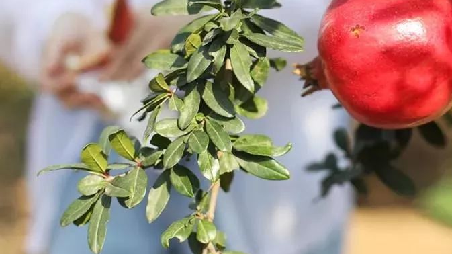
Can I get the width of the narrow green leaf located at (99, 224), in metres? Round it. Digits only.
0.01
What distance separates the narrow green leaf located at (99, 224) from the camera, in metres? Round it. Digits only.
0.70
